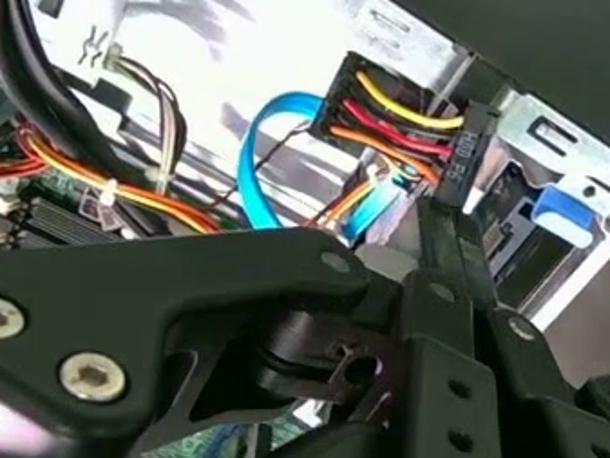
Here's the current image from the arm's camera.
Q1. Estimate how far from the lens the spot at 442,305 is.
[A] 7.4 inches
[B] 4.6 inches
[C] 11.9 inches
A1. B

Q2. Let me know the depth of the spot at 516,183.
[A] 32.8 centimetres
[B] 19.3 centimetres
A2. B

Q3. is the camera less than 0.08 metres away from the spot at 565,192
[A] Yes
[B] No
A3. B

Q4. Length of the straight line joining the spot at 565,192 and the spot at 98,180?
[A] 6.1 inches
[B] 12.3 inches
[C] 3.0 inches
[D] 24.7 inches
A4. A

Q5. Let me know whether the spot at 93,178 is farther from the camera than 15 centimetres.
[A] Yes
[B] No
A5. A

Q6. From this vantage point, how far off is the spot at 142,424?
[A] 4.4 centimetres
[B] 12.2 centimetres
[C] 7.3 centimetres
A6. C

